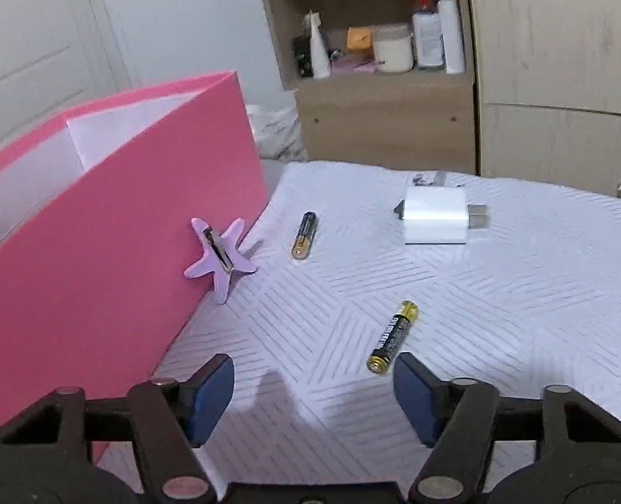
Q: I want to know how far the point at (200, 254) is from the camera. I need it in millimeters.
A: 249 mm
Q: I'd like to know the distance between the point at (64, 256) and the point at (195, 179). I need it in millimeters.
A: 101 mm
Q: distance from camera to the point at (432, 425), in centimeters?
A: 9.3 cm
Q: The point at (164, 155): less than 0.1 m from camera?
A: no
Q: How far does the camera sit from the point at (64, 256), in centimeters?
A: 15.6 cm
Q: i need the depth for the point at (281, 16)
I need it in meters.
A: 1.004 m
